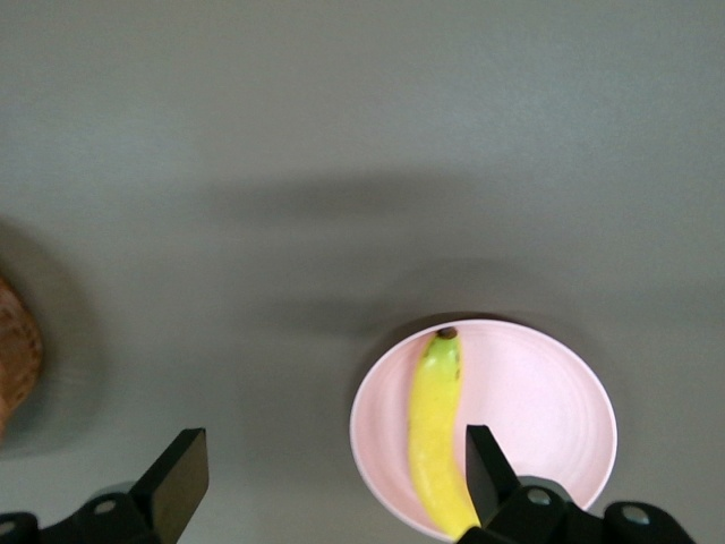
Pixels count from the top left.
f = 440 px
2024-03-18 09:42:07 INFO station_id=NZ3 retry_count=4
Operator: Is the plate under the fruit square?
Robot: No, the plate is round.
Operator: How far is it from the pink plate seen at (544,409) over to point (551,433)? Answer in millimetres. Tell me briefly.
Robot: Close to 22 mm.
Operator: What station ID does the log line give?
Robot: The station ID in the log line is NZ3.
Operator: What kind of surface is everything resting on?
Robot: A plain grey surface
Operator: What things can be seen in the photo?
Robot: A banana, a pink plate, black gripper fingers and part of a brown object
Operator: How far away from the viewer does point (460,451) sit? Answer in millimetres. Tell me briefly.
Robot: It's about 356 mm away.
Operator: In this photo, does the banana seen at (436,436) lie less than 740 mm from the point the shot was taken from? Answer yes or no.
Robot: yes
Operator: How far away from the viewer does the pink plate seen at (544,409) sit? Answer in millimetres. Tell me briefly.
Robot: That's 340 mm.
